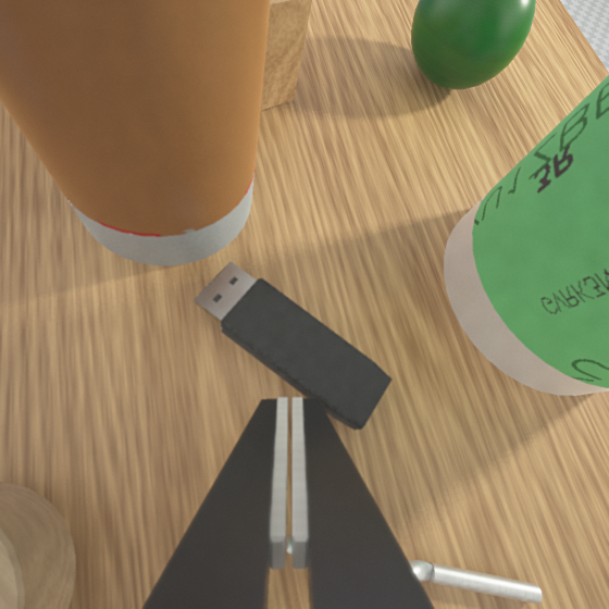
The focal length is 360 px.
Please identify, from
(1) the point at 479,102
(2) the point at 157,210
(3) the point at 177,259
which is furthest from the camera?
(1) the point at 479,102

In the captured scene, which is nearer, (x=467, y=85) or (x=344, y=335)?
(x=344, y=335)

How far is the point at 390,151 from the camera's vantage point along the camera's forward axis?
128 mm

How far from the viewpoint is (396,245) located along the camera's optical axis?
0.375 ft

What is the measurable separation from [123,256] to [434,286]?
0.089 meters

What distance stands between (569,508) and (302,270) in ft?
0.310

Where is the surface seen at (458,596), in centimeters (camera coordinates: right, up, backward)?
(3.5, -6.7, -8.3)

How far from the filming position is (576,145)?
0.071 metres

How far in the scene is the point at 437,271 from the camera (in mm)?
114

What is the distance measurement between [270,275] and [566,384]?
8.4 centimetres

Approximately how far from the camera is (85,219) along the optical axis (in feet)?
0.280

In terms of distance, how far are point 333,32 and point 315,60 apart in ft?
0.065

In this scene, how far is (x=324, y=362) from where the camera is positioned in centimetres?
8.8

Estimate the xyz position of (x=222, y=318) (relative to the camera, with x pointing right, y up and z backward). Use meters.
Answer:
(-0.020, -0.003, -0.089)

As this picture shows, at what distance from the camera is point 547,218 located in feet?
0.249

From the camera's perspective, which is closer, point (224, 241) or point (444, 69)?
point (224, 241)

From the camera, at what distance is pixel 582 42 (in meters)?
0.179

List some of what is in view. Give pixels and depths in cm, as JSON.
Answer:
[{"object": "plug", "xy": [295, 345], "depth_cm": 8.8}, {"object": "ball", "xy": [469, 38], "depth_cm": 11.7}]
